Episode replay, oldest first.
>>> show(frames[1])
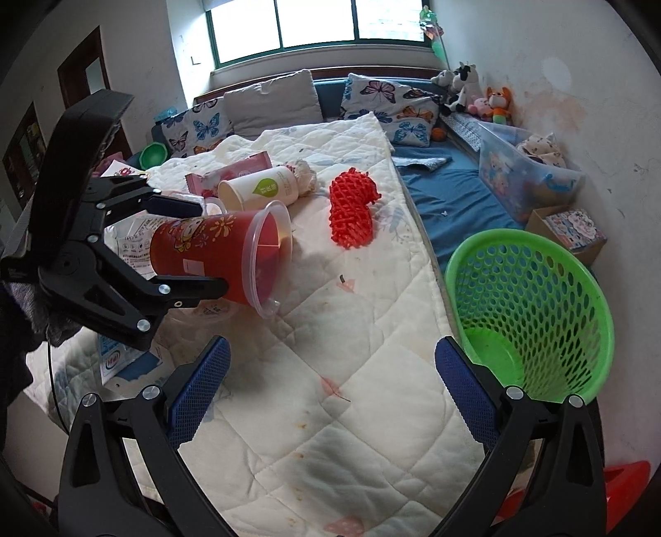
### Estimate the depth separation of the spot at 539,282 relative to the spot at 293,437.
The spot at 539,282 is farther by 176mm.

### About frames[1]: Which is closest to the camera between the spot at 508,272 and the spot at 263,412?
The spot at 263,412 is closer to the camera.

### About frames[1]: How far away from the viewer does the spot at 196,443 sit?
Looks like 136mm.

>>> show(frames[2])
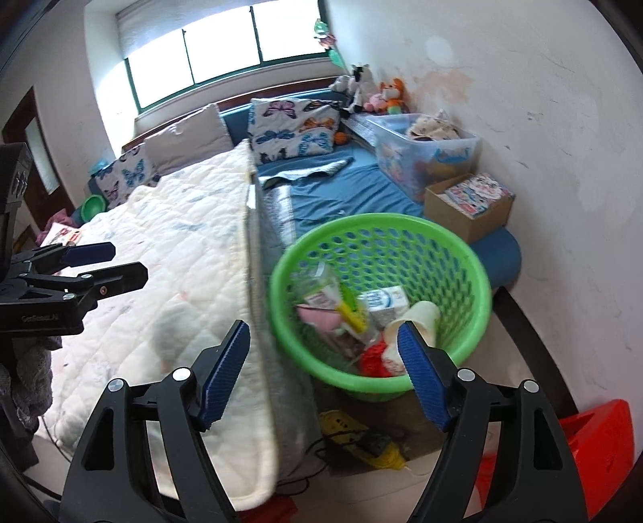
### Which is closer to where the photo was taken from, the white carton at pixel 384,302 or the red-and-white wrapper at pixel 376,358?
That would be the red-and-white wrapper.

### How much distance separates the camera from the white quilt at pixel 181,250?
I'd estimate 331mm.

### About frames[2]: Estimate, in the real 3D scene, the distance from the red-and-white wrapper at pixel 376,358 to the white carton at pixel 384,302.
Around 107mm, point to point.

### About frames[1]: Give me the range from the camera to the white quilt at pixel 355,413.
I'd say 153mm.

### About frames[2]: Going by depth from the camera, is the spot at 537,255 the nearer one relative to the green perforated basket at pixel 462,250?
No

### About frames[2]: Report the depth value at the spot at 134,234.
Around 406mm.

